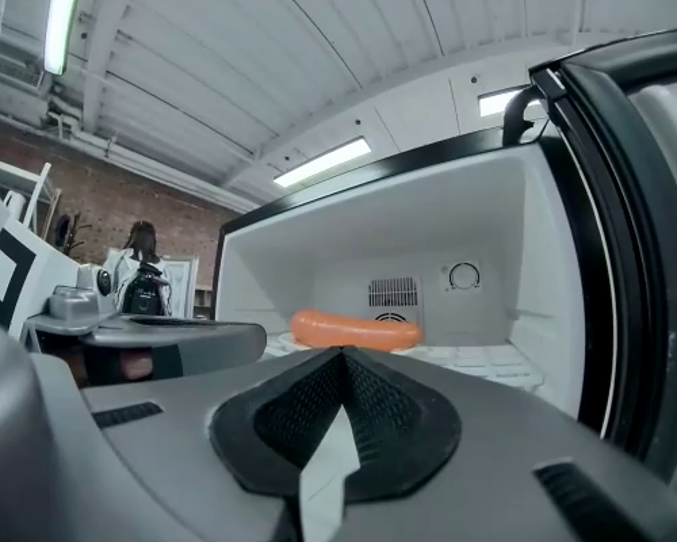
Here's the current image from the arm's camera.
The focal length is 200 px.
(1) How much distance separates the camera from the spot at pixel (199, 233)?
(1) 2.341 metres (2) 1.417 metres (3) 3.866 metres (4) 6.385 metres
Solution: 1
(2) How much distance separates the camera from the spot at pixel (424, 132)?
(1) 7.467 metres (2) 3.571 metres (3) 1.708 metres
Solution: 3
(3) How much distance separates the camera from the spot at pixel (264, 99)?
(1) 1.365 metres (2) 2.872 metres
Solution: 1
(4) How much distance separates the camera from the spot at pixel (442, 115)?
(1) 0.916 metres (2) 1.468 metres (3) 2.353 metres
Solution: 2
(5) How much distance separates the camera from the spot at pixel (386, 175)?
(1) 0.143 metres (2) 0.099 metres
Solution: 1
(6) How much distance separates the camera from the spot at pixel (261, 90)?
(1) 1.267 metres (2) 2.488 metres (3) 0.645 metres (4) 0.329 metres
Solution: 1
